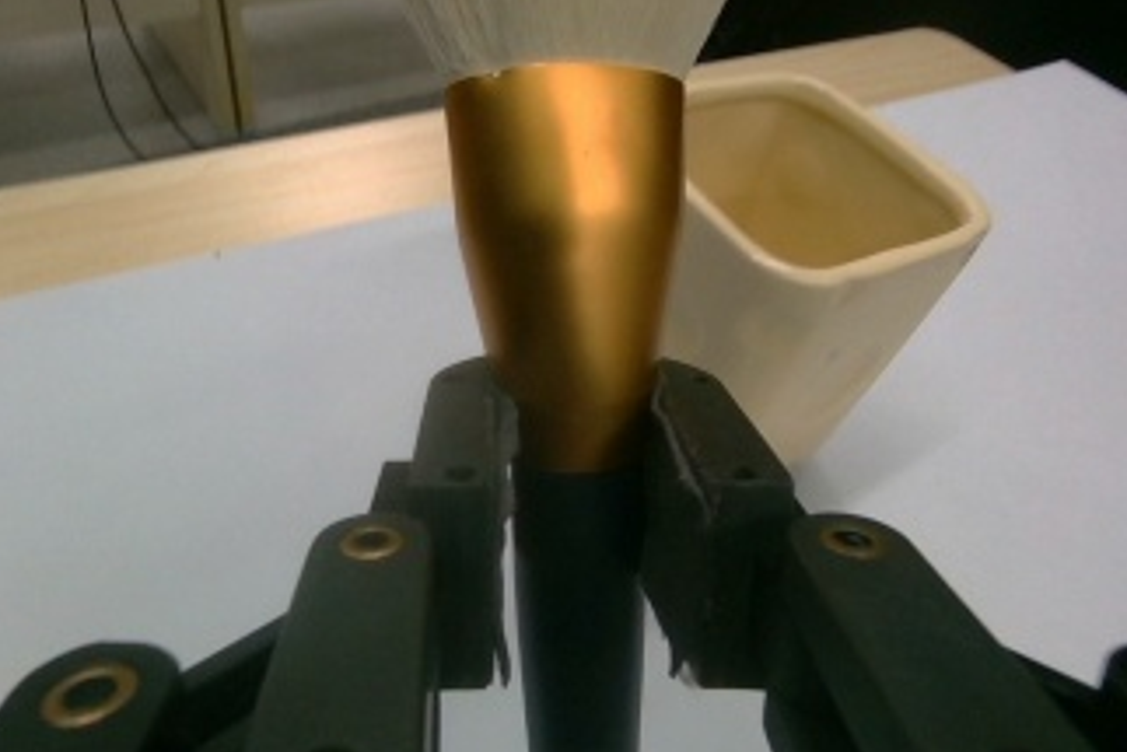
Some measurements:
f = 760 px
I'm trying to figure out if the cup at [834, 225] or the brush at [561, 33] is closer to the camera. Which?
the brush
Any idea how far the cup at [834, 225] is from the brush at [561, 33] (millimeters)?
194 millimeters
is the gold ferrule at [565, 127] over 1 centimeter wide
yes
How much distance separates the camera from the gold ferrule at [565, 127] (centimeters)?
7.2 centimeters
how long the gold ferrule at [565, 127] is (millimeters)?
41 millimeters
